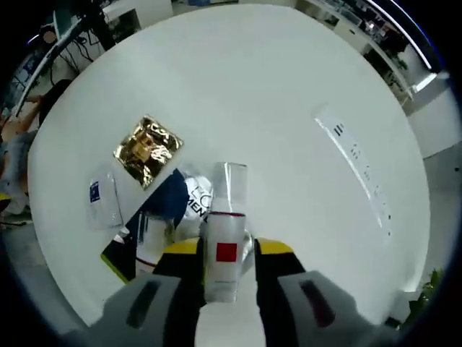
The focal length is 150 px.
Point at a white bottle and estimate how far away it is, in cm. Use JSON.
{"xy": [222, 249], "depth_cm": 9.9}
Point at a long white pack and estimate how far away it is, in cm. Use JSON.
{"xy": [354, 167], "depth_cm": 15.7}
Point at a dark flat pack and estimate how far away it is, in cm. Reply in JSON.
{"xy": [119, 249], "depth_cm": 11.3}
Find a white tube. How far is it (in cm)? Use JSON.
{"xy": [196, 204], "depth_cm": 13.3}
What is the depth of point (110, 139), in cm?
14.1
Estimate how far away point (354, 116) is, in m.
0.178
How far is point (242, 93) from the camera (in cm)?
16.4
